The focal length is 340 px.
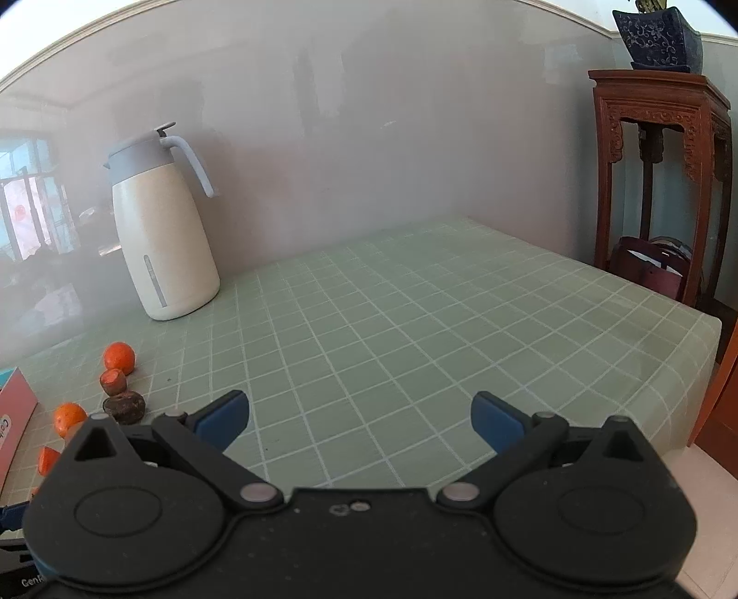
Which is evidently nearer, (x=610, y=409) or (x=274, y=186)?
(x=610, y=409)

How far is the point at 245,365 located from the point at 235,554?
0.284 m

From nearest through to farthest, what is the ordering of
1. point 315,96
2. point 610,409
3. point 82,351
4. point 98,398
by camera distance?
point 610,409
point 98,398
point 82,351
point 315,96

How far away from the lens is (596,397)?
19.0cm

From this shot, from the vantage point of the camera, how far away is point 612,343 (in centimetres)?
23.0

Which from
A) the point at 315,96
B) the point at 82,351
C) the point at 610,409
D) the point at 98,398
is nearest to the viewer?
the point at 610,409

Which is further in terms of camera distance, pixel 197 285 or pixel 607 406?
pixel 197 285

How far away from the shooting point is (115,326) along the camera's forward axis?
0.454m

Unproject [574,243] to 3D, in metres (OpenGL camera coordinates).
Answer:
(0.607, 0.197, -0.829)

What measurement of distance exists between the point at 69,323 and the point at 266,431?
542 millimetres

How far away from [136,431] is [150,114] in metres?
0.556

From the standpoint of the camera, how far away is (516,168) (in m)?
0.671

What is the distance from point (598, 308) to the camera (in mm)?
278

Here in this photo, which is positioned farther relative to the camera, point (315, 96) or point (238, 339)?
point (315, 96)

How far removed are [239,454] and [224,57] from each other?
564mm

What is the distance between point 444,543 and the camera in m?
0.044

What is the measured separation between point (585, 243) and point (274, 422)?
992mm

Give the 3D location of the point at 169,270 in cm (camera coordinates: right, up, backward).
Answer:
(-25.4, 5.6, -40.3)

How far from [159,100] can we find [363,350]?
1.661 ft

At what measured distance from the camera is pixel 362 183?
1.884 ft

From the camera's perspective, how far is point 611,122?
0.518 metres

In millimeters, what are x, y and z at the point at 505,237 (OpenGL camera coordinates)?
(226, 118, -498)

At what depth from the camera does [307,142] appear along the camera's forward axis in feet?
1.691
